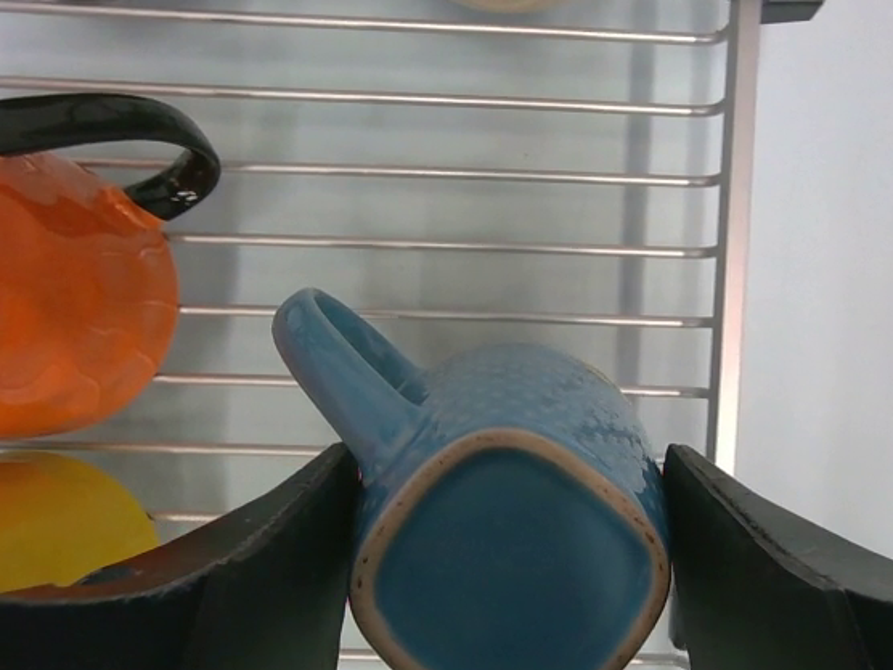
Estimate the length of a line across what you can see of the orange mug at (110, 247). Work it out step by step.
Real span ≈ 9.1 cm
Edges: (110, 93), (110, 413)
Span in the image = 413 − 93 = 320 px
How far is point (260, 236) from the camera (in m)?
0.23
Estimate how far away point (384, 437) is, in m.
0.12
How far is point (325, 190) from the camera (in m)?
0.24
